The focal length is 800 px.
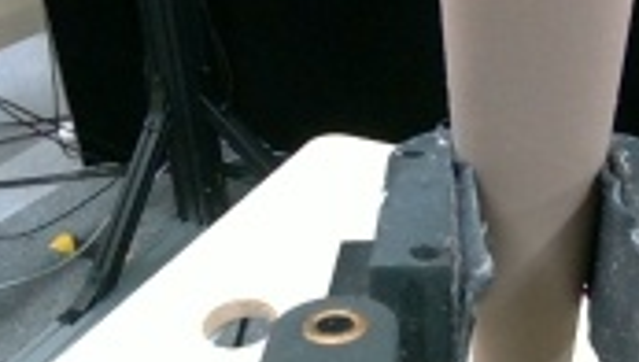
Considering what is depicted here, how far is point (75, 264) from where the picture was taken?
1637 mm

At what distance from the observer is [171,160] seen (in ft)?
5.298

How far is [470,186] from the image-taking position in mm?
91

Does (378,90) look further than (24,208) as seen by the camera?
No

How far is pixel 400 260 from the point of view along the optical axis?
0.076 meters

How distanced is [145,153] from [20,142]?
25.69 inches

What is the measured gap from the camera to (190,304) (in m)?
0.561

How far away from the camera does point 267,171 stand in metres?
1.574

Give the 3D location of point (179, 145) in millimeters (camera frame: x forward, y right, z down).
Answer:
(1584, -256, -68)

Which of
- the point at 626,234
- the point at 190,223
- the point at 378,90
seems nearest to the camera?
the point at 626,234

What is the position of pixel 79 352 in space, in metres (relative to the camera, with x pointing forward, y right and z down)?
(0.534, -0.144, 0.105)

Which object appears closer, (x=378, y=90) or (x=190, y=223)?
(x=378, y=90)

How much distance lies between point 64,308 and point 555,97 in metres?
1.532

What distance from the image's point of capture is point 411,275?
0.245 ft

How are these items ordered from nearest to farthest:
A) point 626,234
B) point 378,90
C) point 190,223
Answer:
1. point 626,234
2. point 378,90
3. point 190,223

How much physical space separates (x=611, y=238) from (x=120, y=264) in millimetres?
1482

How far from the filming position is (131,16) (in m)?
1.475

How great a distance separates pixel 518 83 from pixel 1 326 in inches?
60.68

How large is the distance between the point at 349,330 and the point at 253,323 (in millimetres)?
496

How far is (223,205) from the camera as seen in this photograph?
1693mm

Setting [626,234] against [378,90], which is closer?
[626,234]

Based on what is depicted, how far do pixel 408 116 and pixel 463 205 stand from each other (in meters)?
1.283

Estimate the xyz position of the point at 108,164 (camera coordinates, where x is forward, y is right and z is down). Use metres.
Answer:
(1.660, -0.399, -0.035)
